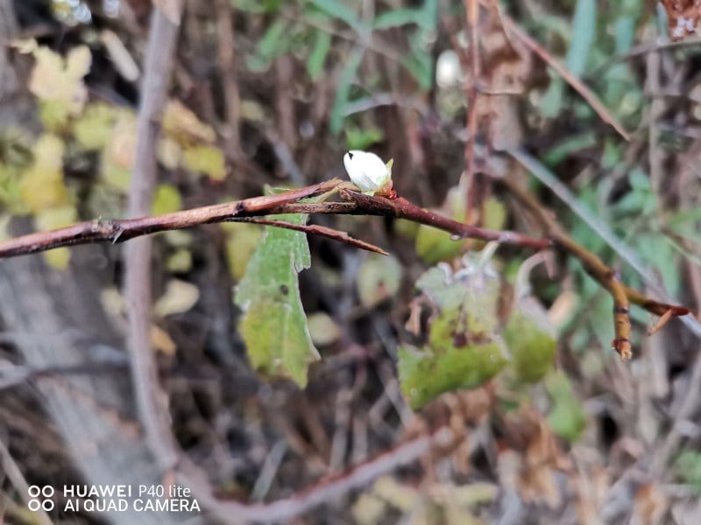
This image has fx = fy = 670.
| the green leaf located at <277, 304> depth (inches) | 6 |
